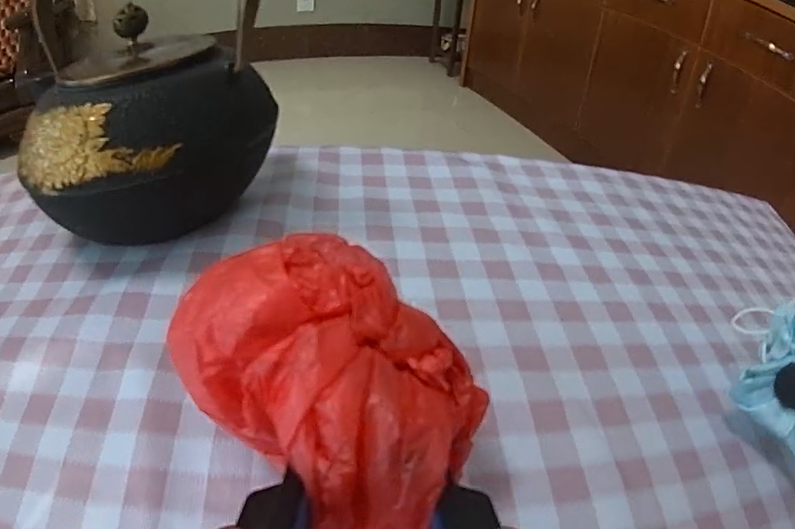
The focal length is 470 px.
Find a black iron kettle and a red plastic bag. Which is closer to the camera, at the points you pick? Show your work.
Black iron kettle: pixel (146, 140), depth ≈ 17.2 cm
Red plastic bag: pixel (295, 345), depth ≈ 9.9 cm
Depths: 9.9 < 17.2
Closer to the camera: red plastic bag
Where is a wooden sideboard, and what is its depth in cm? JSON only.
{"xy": [642, 63], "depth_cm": 97.8}
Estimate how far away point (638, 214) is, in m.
0.28
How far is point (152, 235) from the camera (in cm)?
21.5
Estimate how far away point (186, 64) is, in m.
0.18
